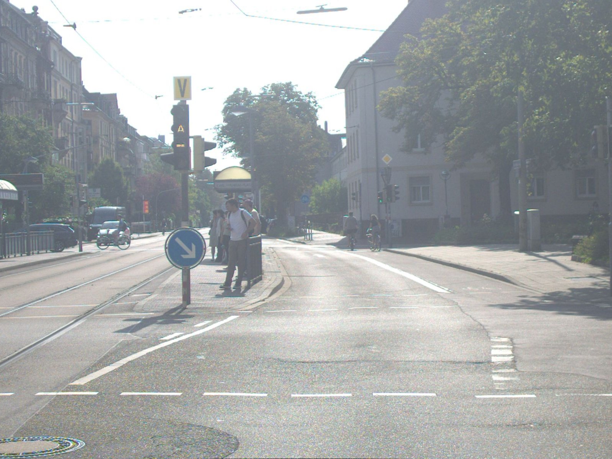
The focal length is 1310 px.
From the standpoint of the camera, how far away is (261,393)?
1109cm

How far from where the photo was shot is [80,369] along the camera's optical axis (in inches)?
503

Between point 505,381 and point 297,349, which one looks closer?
point 505,381

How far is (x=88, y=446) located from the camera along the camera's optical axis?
8.50 metres

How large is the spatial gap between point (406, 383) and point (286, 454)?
361 centimetres

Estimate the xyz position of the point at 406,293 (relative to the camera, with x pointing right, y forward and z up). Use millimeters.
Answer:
(1963, 25585, -1247)

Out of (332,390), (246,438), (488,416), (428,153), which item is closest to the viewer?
(246,438)

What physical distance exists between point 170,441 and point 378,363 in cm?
506

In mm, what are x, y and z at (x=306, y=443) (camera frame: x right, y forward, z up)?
(4, 8619, -1398)

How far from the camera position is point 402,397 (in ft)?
35.5

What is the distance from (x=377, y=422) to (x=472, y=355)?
4846 mm

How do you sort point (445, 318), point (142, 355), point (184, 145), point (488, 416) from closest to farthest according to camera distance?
1. point (488, 416)
2. point (142, 355)
3. point (445, 318)
4. point (184, 145)

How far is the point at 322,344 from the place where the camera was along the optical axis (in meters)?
15.3

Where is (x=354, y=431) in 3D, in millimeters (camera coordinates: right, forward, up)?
(328, 8878, -1357)

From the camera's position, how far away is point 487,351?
14.6m

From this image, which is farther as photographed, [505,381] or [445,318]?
[445,318]

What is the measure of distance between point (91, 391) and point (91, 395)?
1.06 ft

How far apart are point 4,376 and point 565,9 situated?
19.1 meters

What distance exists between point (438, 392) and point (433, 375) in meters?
1.17

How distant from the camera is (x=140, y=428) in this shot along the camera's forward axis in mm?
9113

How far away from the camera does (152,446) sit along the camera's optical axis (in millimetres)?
8470

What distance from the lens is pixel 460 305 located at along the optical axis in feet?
71.3

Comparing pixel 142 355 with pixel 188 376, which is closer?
pixel 188 376
